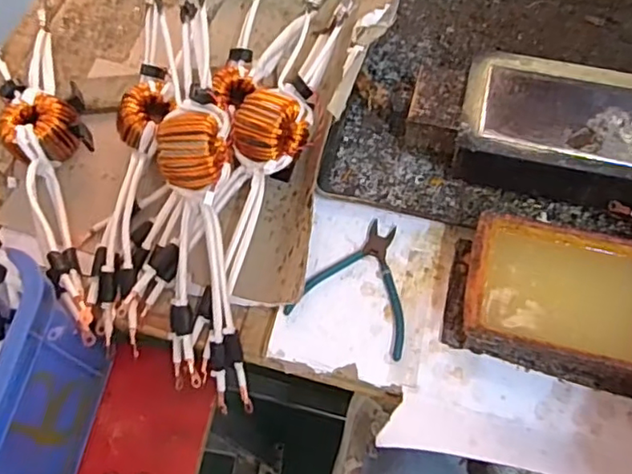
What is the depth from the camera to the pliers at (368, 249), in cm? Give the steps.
Edges: (393, 226), (393, 361)
Real size across the line of sight ≈ 14.5 cm
Size in pixels = 361 - 226 = 135 px
Focal length ≈ 580 px
Depth = focal length * real size / size in pixels = 580 * 14.5 / 135 = 62.3 cm
